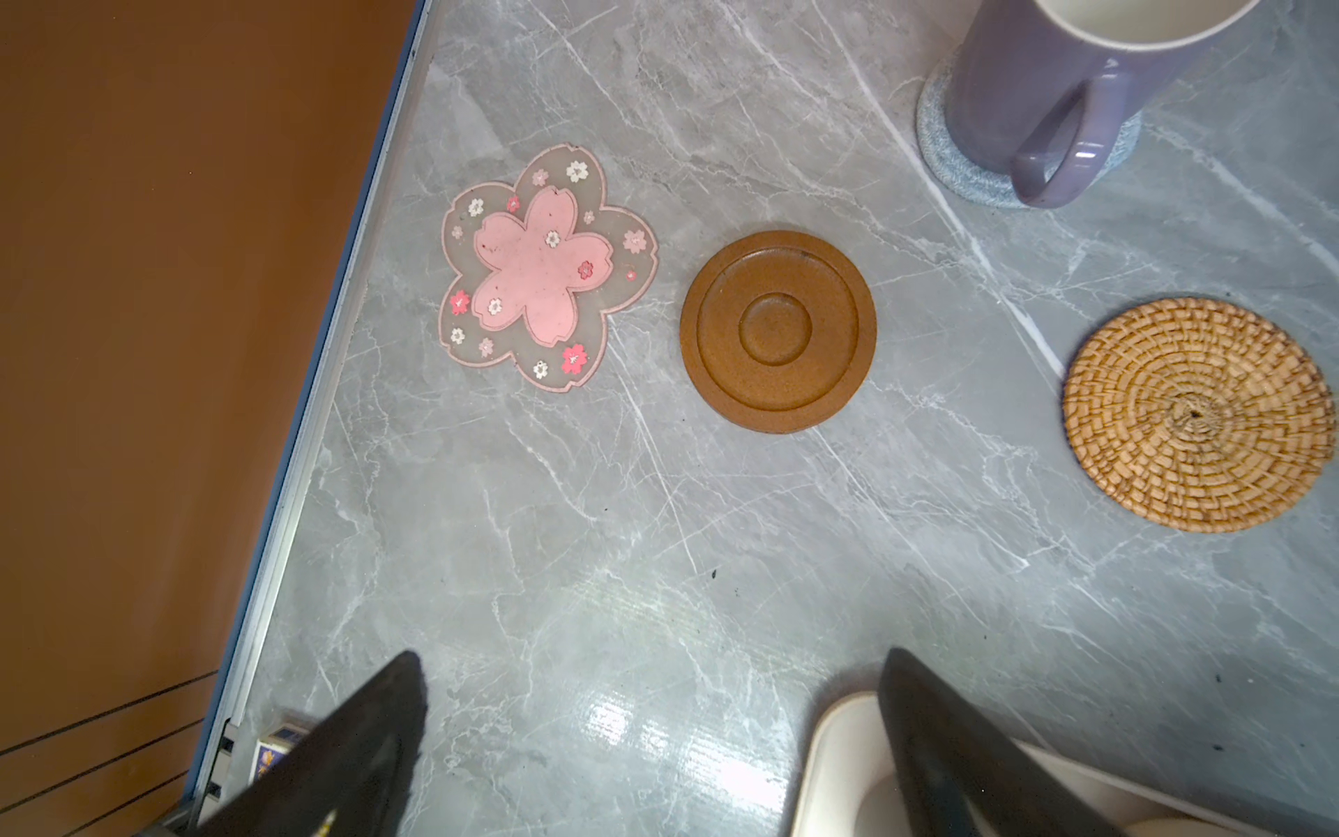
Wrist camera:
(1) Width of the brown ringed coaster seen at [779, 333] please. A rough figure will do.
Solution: about 4 in
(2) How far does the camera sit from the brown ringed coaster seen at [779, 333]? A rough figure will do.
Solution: about 11 in
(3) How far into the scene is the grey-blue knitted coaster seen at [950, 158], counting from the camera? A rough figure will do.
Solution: about 10 in
